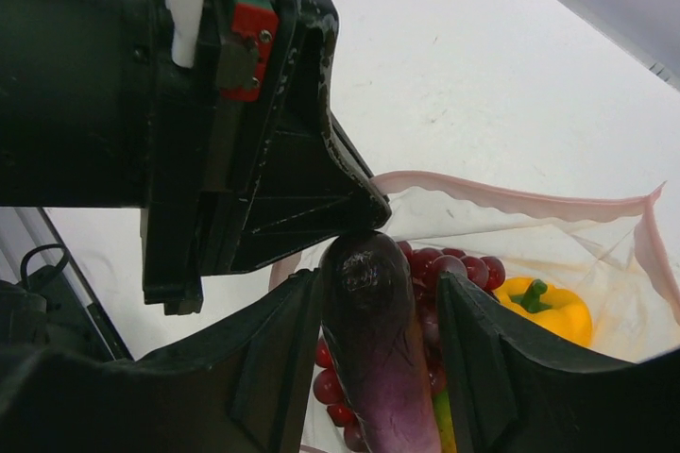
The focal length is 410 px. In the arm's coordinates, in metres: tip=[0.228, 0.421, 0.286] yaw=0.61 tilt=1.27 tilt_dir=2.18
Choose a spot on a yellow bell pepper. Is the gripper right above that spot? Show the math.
Yellow bell pepper: pixel (546, 304)
Where the gripper would land: (377, 276)
Offset right in the image ~ 0.100 m
Offset up in the image ~ 0.011 m (measured in the arm's xy plane; from this camera angle, the point appears below the landing spot)
Image right, in the arm's axes = (cos(yaw), sin(yaw)) = (cos(0.61), sin(0.61)) = (0.820, 0.573)
Image up, in the arm's axes = (-sin(yaw), cos(yaw)) = (-0.573, 0.820)
Move = offset right * image right + offset up * image up = 0.100 * (0.820, 0.573) + 0.011 * (-0.573, 0.820) = (0.076, 0.066) m
Target = tip + move = (0.228, 0.421) + (0.076, 0.066) = (0.304, 0.487) m
Distance to move = sqrt(0.076**2 + 0.066**2) = 0.101 m
Lined up (within 0.02 m)? 0.101 >= 0.02, so no
